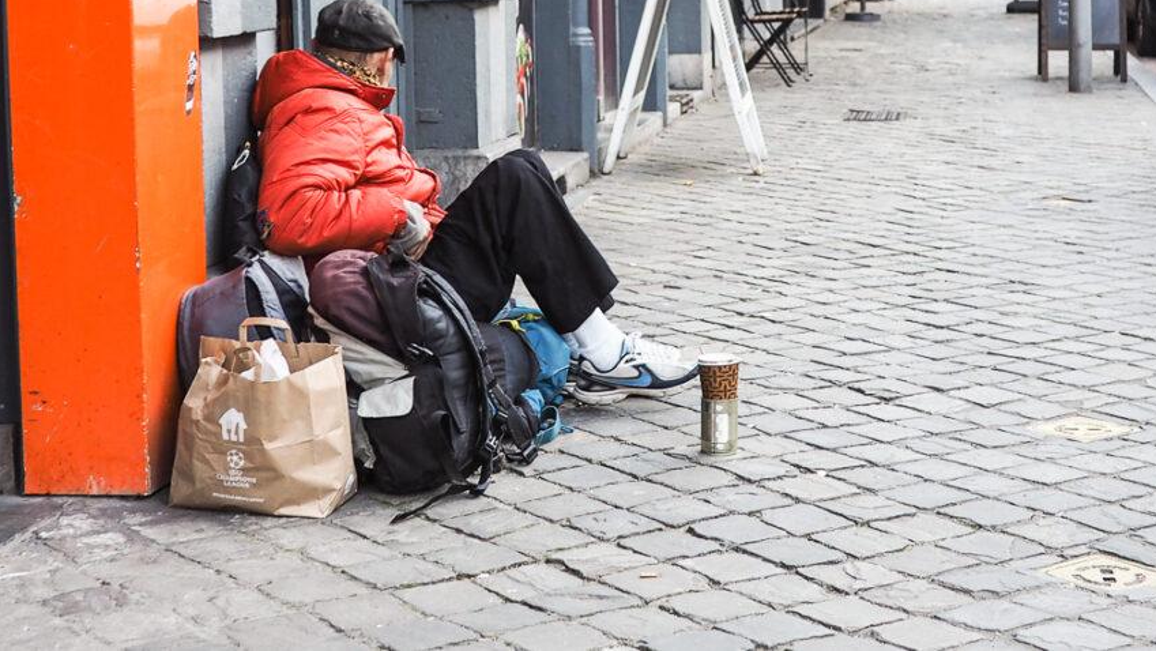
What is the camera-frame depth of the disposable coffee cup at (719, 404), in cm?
531.2
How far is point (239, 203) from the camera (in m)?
5.516
